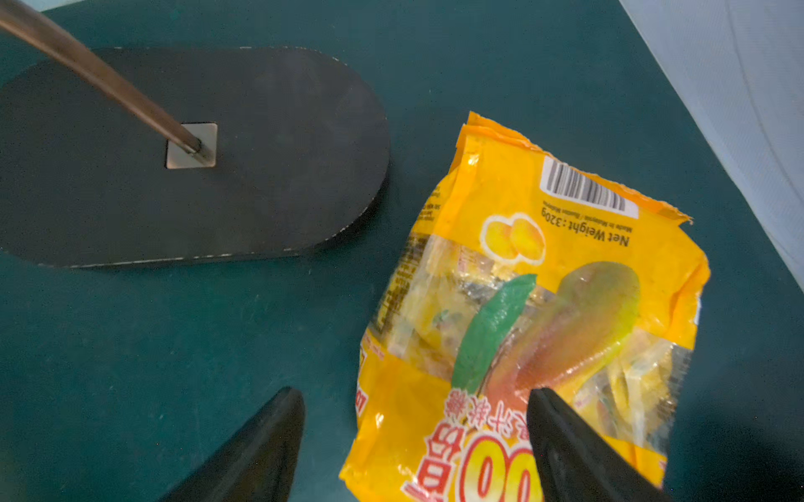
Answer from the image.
Is the yellow candy packet at [543, 304] to the gripper's left or to its right? Answer in a sentence.
That's right.

What's the depth of the yellow candy packet at [543, 304] in this frame? Report lengths in meters. Tell me briefly.
Estimated at 0.13 m.

